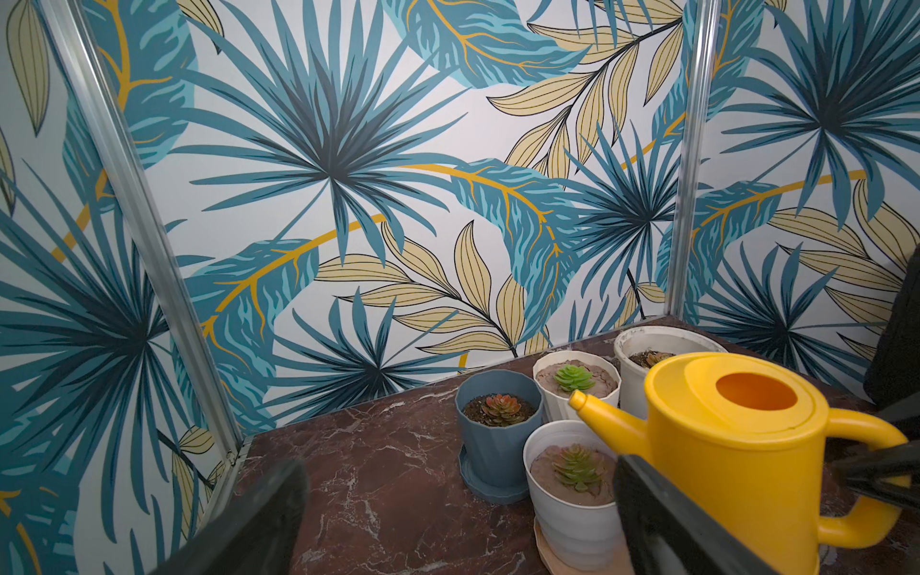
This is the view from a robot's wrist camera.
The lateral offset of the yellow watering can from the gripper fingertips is 6.5 in right.
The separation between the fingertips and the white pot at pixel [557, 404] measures 17.2 in.
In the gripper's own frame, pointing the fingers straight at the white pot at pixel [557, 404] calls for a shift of 5.8 in right and 11.1 in down.
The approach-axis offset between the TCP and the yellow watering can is 2.9 in.
